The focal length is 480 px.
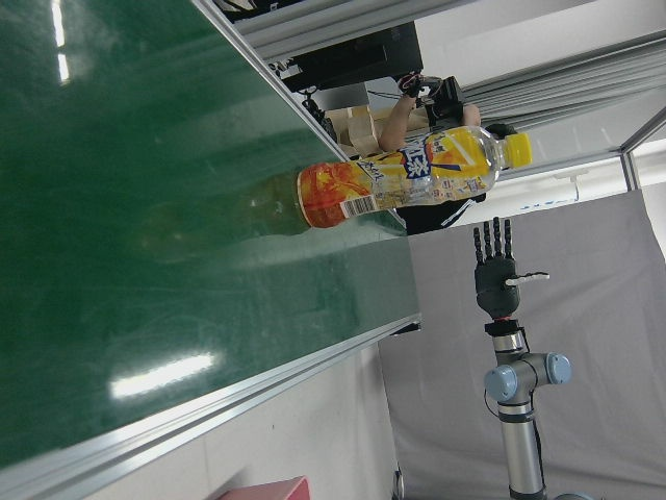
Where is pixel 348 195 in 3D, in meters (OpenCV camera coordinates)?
(0.013, -0.054, 0.478)

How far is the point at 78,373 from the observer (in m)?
0.169

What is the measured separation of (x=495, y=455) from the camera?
1.518 metres

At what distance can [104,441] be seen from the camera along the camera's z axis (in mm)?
178

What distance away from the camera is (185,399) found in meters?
0.231

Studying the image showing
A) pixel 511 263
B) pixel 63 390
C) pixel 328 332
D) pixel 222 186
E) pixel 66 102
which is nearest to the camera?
pixel 63 390

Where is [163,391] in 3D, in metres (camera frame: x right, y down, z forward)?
(-0.077, 0.063, 0.215)

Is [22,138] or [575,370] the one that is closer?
[22,138]

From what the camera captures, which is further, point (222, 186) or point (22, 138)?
point (222, 186)

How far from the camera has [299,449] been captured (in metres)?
0.873

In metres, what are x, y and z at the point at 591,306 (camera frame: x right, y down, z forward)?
(0.820, 0.182, 1.529)

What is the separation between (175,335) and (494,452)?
60.65 inches

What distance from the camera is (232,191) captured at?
32.4cm

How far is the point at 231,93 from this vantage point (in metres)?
0.353

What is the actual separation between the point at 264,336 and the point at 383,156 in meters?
0.249

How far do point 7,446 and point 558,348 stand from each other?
1.639 metres

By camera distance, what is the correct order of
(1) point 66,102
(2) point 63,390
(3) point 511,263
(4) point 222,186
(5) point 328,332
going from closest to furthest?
(2) point 63,390, (1) point 66,102, (4) point 222,186, (5) point 328,332, (3) point 511,263

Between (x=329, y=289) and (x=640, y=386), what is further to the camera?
(x=640, y=386)

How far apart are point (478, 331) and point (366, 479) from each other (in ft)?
2.039

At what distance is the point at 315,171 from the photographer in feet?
1.579

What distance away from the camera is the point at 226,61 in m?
0.354

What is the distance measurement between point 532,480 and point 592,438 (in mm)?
526

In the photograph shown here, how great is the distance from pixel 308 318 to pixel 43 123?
300 millimetres
